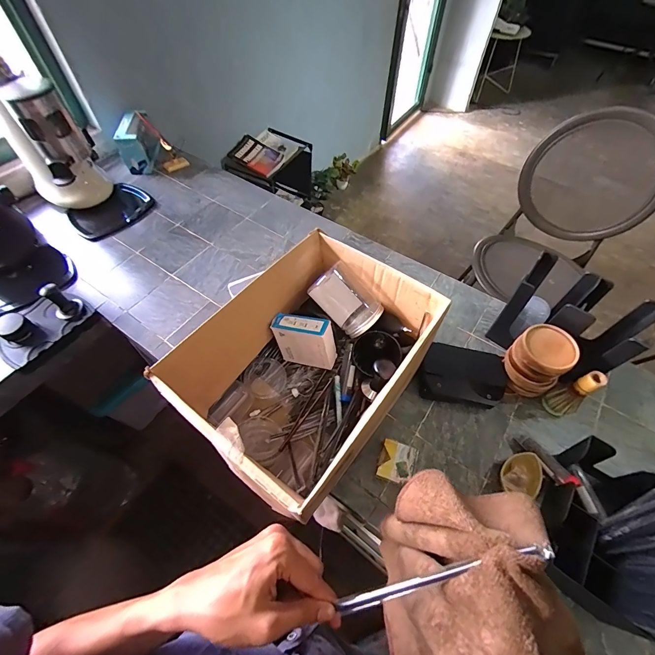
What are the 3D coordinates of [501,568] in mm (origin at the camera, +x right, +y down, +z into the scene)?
(124, 171, 238)

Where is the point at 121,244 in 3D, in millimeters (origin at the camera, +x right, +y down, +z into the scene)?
(-614, -248, 1000)

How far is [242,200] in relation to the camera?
1.136m

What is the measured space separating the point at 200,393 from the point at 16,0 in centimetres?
144.5

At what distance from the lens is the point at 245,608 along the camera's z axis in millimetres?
278

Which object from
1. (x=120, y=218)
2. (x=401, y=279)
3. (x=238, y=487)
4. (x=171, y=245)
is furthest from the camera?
(x=238, y=487)

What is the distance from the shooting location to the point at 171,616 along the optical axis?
28.7 cm

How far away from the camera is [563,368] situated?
61.6cm

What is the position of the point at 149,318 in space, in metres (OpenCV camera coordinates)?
(-0.446, -0.022, 0.843)

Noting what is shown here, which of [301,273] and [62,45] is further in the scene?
[62,45]

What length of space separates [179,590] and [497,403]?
63.4 centimetres

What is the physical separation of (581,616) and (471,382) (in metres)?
0.405

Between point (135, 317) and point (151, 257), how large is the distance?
0.223 meters

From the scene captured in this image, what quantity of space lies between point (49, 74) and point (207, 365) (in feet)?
4.244

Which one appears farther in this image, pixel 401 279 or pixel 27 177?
pixel 27 177

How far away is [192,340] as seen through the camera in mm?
524

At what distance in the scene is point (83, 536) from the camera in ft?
4.598

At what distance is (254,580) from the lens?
0.289 m

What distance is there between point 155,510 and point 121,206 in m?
1.347

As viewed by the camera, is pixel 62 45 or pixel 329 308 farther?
pixel 62 45

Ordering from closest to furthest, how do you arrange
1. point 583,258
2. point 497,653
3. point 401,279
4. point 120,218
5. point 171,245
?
point 497,653, point 401,279, point 171,245, point 120,218, point 583,258

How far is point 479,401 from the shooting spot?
707mm

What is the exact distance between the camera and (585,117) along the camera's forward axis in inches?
43.99
